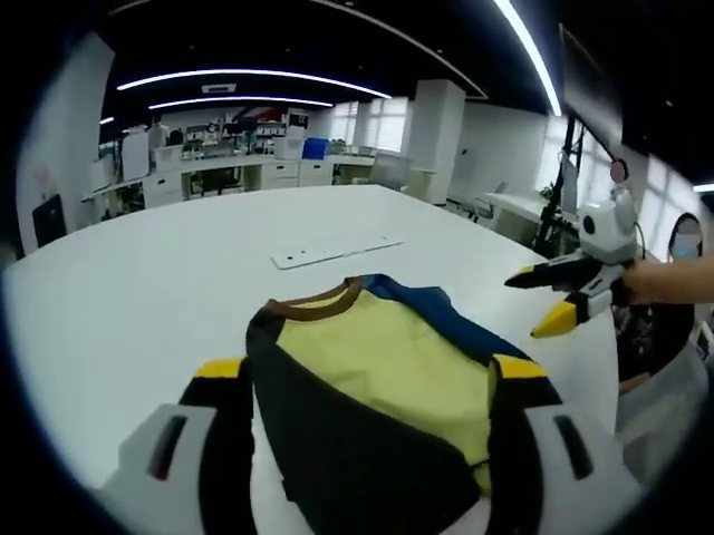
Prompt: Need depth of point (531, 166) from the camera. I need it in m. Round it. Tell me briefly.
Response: It's roughly 3.62 metres from the lens.

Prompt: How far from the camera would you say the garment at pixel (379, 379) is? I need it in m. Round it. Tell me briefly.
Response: Somewhere near 0.21 metres.

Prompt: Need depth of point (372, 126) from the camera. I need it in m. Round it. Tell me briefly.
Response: It's about 5.59 metres away.

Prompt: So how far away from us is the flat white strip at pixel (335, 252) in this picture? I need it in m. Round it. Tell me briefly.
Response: 0.46 metres or so.

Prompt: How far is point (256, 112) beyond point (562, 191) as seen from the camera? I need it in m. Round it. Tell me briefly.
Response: Approximately 4.42 metres.

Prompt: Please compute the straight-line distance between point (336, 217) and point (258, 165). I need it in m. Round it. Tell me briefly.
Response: It comes to 1.85 metres.

